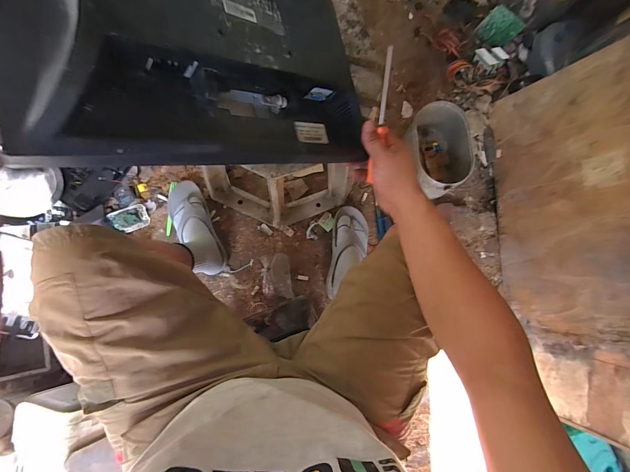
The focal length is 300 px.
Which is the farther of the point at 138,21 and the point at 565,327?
the point at 565,327

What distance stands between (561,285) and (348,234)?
555 millimetres

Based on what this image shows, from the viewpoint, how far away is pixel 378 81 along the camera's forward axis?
0.583 metres

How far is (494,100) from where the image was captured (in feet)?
3.297

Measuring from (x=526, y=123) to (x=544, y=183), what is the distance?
190mm

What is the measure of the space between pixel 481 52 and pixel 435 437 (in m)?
1.179

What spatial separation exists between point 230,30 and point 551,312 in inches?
37.77

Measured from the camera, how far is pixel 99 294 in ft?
1.260

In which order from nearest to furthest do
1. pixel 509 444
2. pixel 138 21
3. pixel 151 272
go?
1. pixel 138 21
2. pixel 509 444
3. pixel 151 272

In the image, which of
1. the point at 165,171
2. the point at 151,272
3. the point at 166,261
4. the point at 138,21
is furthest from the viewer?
the point at 165,171

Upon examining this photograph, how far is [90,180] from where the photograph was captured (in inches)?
31.81

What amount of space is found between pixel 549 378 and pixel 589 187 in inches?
19.77

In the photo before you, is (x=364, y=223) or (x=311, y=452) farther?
(x=364, y=223)

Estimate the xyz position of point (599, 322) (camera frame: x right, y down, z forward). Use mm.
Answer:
(650, 198, 690)

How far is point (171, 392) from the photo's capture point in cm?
40.4

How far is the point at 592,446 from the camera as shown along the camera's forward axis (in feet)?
2.569

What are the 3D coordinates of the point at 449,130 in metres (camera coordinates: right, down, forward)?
(0.391, -0.308, 0.881)

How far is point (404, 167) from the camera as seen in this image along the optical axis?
37.3cm

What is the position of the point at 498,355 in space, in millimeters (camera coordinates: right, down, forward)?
(181, 118, 297)

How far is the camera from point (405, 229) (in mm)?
382

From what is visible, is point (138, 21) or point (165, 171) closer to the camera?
point (138, 21)

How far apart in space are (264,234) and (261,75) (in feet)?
2.077

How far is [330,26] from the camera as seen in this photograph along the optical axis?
375mm
